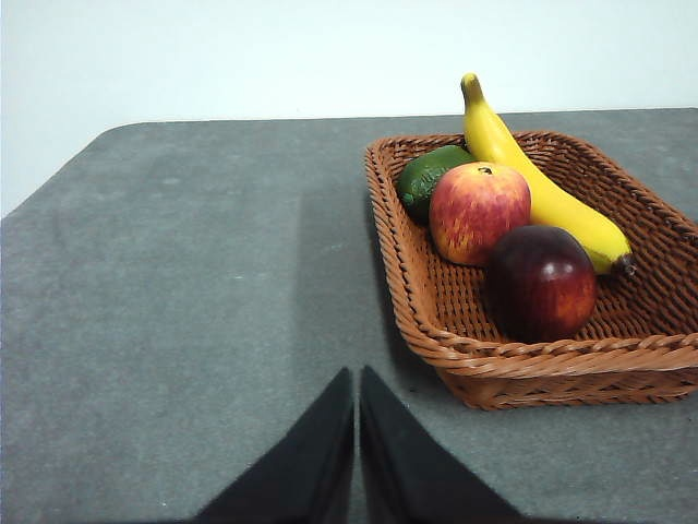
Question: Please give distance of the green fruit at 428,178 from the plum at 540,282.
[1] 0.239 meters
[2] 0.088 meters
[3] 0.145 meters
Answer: [3]

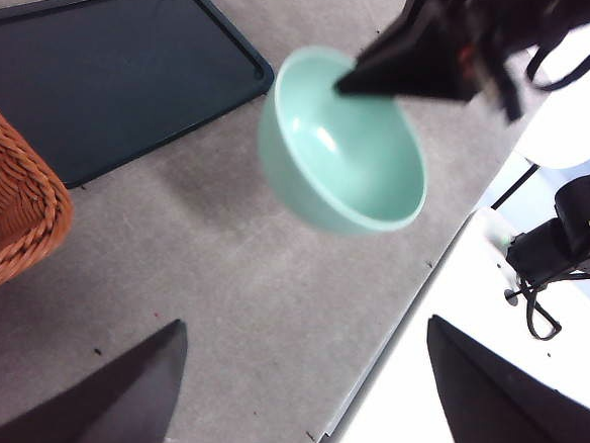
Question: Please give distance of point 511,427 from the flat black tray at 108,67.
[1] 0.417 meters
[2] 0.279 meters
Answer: [1]

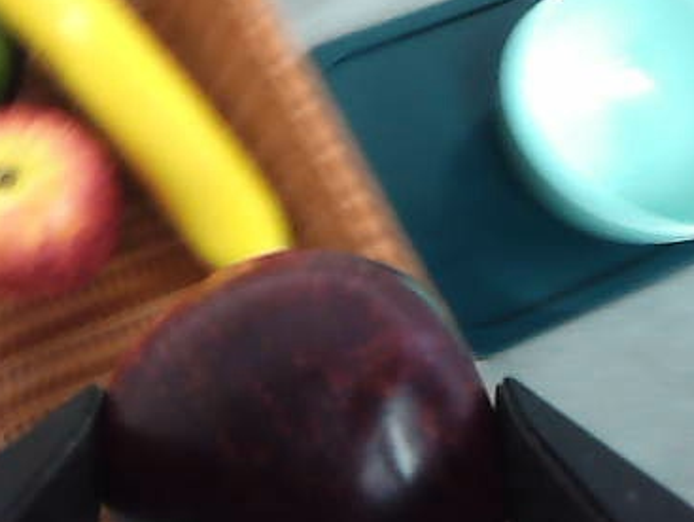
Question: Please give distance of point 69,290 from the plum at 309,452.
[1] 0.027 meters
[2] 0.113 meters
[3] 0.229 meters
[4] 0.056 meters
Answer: [3]

